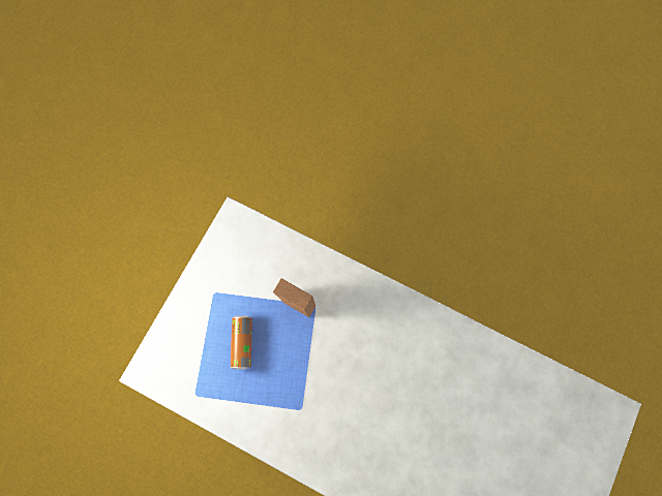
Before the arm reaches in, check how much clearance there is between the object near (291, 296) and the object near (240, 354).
approximately 8.9 cm
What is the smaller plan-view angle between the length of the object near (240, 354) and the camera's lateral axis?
approximately 89°
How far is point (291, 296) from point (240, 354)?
approximately 27.0 cm
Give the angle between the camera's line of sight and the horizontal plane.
approximately 78°
